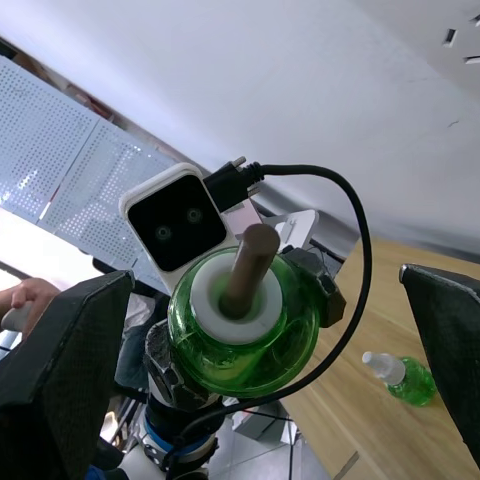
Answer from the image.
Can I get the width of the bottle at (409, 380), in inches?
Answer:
Roughly 1.9 in.
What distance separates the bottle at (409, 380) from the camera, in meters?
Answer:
It's roughly 0.443 m from the lens.
